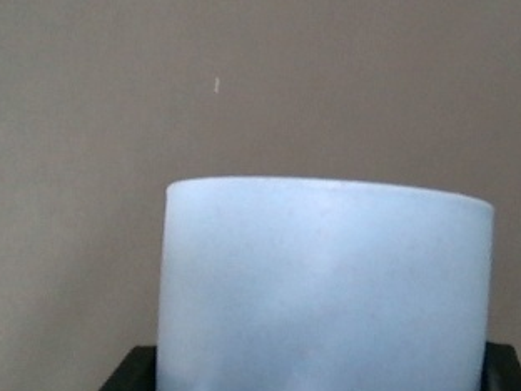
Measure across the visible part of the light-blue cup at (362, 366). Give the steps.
Actual span ≈ 6.5 cm
Endpoints: (159, 360), (480, 370)
Apparent span = √((480 − 159)² + (370 − 360)²) = 321 px
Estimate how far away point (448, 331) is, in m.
0.126
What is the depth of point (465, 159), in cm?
50.0
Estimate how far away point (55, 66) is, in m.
0.479
